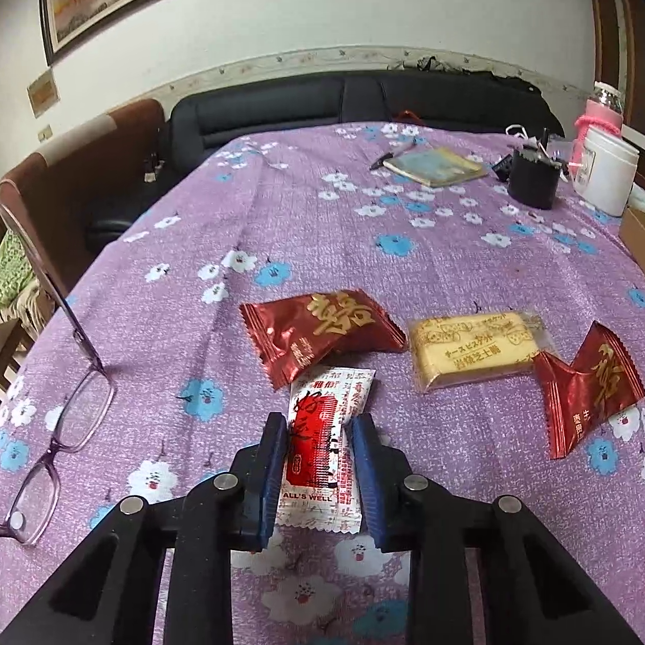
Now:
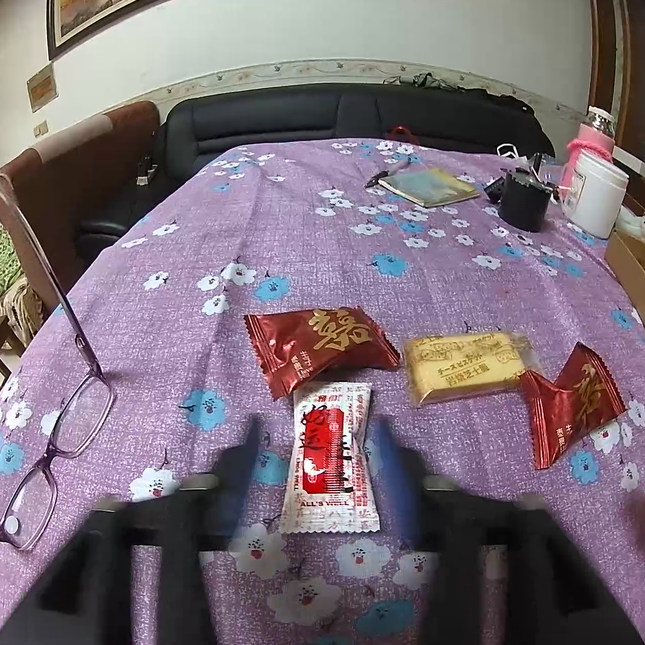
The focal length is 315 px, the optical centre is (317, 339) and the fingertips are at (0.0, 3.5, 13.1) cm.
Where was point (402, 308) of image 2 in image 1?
[407, 289]
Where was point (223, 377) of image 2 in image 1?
[222, 365]
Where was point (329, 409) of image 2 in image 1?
[323, 396]
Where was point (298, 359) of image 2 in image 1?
[298, 346]
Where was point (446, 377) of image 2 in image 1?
[454, 359]
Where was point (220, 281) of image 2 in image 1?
[221, 269]
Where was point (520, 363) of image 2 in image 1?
[534, 344]
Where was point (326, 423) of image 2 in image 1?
[317, 411]
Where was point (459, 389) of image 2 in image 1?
[469, 372]
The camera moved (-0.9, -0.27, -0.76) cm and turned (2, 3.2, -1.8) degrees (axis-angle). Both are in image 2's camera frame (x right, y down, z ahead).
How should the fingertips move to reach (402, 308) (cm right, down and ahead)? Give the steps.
Same point in image 1: (407, 289)
Lens distortion: too large to triangulate
Depth ≈ 19.6 cm
Right of the camera = (x - centre x) * depth / focal length = (402 - 317) * 19.6 / 315 = 5.3 cm
Down from the camera = (y - centre y) * depth / focal length = (308 - 339) * 19.6 / 315 = -1.9 cm
Offset = (right, down, depth) - fingertips = (5.3, -1.9, 19.6) - (0.0, 3.5, 13.1) = (5.3, -5.4, 6.5) cm
Is that point where the fingertips would close? no
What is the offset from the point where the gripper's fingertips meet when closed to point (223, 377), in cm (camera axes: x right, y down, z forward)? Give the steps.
Same point in image 1: (222, 365)
Lens distortion: small
Without the rotation = (222, 365) rotated by (-2, -3.2, 1.8) degrees = (201, 373)
Shift in x = 201 - 223 = -22 px
Pixels from centre = 201 - 317 = -116 px
Depth = (focal length * move right - pixels from centre * move ahead) / shift = (315 * (-0.9) - (-116) * (-0.76)) / (-22) = (-283.5 - 88.16) / (-22) = -371.66 / (-22) = 16.9 cm
Right of the camera ≈ -5.2 cm
Down from the camera ≈ 2.1 cm
Offset = (right, down, depth) - fingertips = (-5.2, 2.1, 16.9) - (0.0, 3.5, 13.1) = (-5.2, -1.4, 3.8) cm
Is that point where the fingertips would close? no
